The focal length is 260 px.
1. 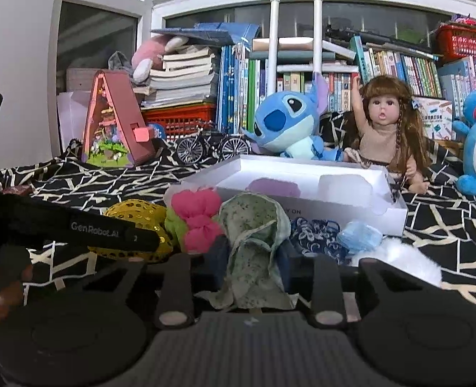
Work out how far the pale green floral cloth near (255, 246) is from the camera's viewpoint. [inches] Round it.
5 in
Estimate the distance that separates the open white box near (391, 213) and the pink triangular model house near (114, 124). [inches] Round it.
24 in
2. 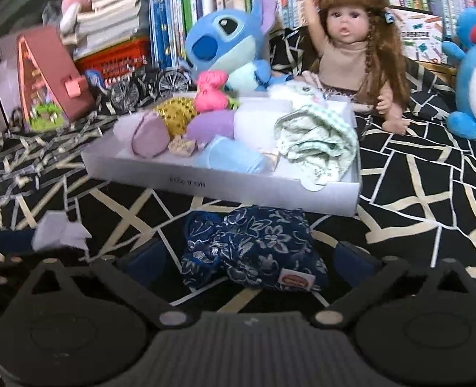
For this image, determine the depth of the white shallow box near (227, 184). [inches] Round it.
9 in
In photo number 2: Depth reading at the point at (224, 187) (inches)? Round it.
9 in
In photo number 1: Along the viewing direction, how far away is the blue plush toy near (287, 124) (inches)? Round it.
20 in
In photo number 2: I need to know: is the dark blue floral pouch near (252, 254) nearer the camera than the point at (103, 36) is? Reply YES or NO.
YES
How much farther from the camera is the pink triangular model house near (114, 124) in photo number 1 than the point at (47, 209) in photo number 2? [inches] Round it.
14 in
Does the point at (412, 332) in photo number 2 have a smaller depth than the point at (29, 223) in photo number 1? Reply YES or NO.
YES
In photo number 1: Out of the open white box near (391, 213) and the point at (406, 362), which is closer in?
the point at (406, 362)
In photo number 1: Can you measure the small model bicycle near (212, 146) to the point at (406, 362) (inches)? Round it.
25 in
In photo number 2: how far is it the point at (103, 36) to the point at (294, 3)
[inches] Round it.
16 in
